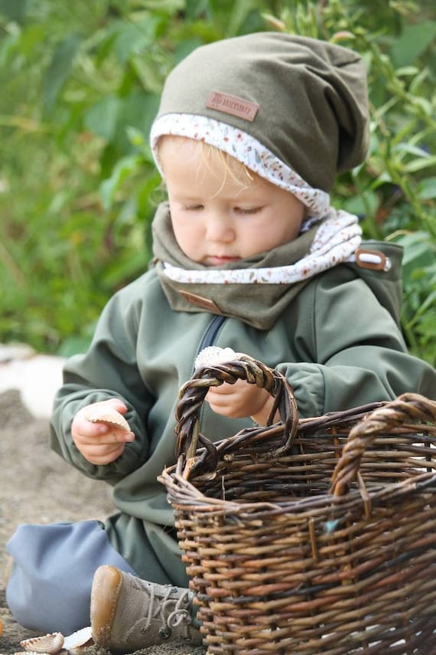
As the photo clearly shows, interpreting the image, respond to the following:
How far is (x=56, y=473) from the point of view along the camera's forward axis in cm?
567

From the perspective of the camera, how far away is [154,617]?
3453 millimetres

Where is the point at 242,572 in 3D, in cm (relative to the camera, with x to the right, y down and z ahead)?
(3, 33, 263)

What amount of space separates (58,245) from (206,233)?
5.28 meters

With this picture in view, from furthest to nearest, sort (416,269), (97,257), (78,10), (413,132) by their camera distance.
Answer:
(97,257)
(78,10)
(413,132)
(416,269)

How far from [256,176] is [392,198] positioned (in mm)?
1832

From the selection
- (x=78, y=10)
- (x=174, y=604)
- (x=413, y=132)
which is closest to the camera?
(x=174, y=604)

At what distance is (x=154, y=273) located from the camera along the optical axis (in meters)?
4.29

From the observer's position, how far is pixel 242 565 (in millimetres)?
2627

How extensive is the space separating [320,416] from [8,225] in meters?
6.97

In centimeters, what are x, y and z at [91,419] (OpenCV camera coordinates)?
(-23, 17, 359)

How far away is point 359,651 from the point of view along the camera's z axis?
8.59ft

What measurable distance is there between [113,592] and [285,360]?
61cm

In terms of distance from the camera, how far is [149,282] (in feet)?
13.8

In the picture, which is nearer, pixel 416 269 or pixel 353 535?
pixel 353 535

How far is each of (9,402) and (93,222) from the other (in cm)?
191

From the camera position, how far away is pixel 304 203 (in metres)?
3.88

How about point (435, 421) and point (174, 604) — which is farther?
point (174, 604)

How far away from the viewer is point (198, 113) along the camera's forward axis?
3.68m

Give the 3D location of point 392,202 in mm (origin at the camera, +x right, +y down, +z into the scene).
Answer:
(494, -354, 5516)

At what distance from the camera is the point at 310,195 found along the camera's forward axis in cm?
384

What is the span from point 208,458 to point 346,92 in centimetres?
102

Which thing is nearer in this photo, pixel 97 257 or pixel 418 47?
pixel 418 47
